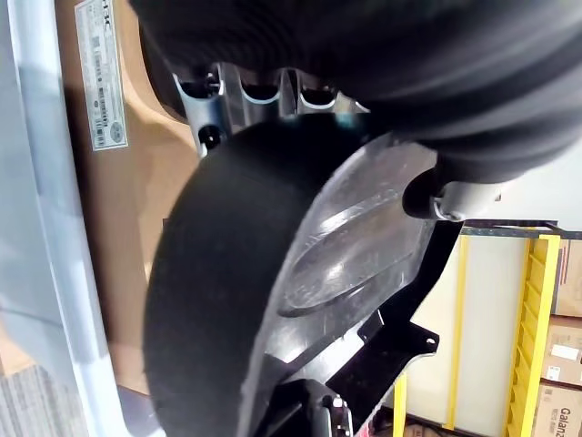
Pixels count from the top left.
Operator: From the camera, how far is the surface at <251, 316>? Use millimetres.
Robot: 71
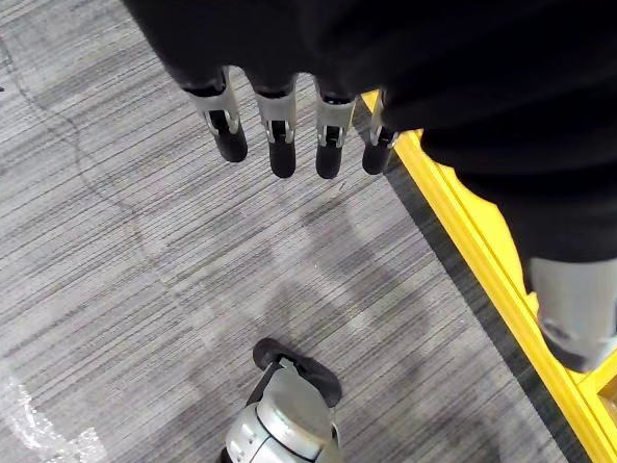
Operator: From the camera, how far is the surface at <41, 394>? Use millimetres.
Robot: 535
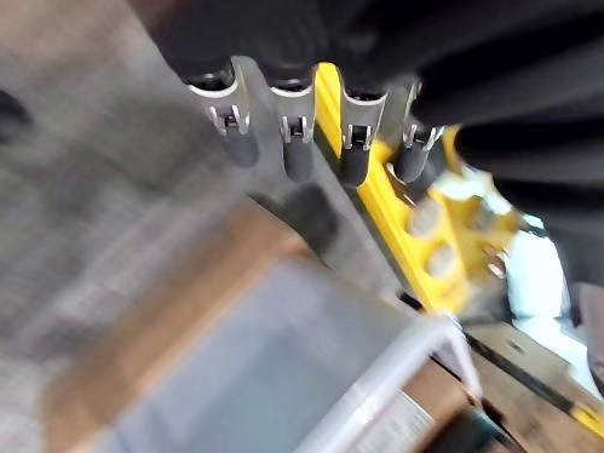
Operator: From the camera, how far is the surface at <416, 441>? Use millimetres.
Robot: 353
